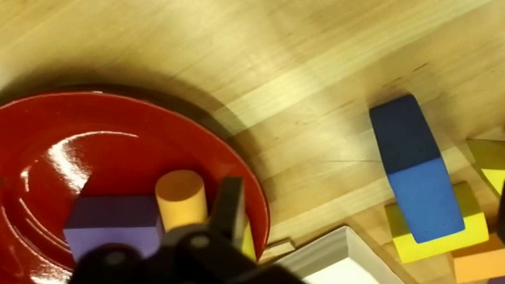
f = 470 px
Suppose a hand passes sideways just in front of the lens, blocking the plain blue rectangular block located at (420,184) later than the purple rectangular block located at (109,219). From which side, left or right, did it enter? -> Left.
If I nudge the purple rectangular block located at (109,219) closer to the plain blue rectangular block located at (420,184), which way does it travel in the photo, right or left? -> Right.
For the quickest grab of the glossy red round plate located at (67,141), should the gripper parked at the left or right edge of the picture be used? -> Left.
